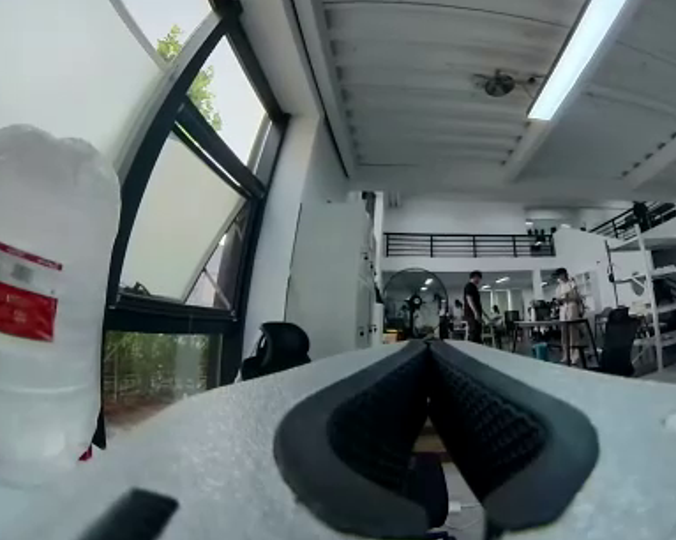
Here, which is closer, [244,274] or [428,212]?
[244,274]

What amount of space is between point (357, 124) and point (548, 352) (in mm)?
4363

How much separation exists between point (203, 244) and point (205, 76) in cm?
88.4

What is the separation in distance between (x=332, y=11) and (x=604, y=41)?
1.672 m

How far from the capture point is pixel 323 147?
209.6 cm

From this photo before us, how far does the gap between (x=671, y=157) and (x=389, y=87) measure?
133.38 inches

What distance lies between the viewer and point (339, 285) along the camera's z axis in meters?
1.611

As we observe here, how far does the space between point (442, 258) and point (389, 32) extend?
3.561 meters

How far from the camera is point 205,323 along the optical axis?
140.4cm

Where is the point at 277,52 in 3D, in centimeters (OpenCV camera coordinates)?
(-45.5, -126.3, 132.6)

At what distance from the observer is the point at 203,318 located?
54.28 inches

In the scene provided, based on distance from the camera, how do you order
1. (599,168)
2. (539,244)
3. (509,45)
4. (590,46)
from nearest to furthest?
1. (590,46)
2. (509,45)
3. (599,168)
4. (539,244)

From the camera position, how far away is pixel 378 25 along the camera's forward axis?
126.2 cm

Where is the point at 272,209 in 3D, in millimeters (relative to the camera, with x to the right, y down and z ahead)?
(-442, -389, 1795)

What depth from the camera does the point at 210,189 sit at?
1.476 meters

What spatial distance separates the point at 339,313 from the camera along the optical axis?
5.206 ft

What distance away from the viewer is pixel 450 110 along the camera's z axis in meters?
1.868

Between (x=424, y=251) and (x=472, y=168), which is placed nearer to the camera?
(x=472, y=168)

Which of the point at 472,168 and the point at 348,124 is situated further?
the point at 472,168

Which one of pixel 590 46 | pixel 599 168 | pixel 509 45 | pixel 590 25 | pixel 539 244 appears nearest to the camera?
pixel 590 25

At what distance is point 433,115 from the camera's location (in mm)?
1983

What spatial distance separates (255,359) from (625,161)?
13.459 feet

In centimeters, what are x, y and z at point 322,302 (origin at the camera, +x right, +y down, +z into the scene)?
(-9.4, 18.9, 162.0)
